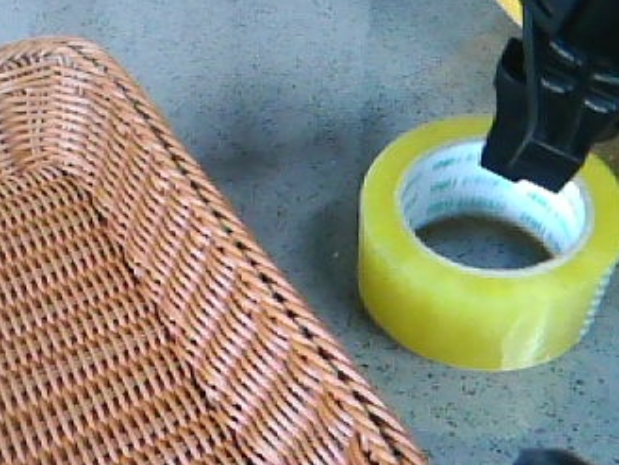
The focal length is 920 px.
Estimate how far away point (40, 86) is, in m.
0.490
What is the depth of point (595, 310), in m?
0.408
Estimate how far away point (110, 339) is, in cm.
41.4
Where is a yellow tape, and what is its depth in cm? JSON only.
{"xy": [463, 316], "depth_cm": 38.6}
